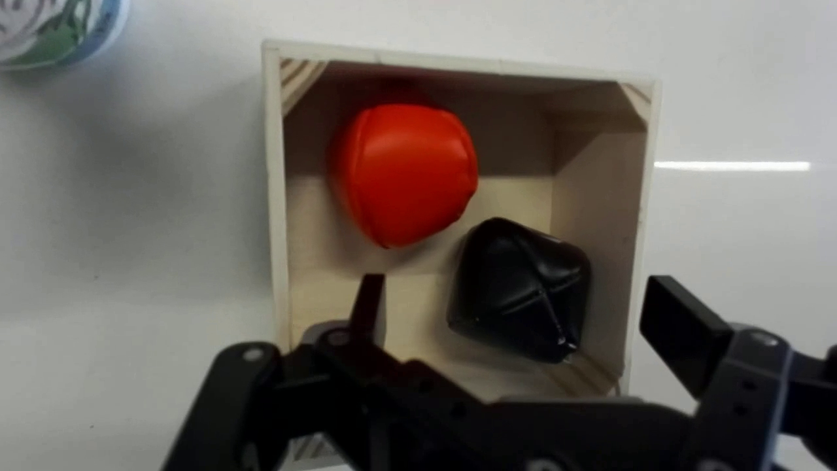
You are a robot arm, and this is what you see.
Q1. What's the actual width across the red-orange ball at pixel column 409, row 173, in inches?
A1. 2.0 in.

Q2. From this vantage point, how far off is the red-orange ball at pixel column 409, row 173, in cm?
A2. 16.2 cm.

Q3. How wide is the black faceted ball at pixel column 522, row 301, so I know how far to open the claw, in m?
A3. 0.053 m.

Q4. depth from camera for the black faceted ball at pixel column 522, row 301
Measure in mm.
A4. 181 mm.

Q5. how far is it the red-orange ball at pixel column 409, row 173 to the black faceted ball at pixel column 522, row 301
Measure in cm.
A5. 6.5 cm.

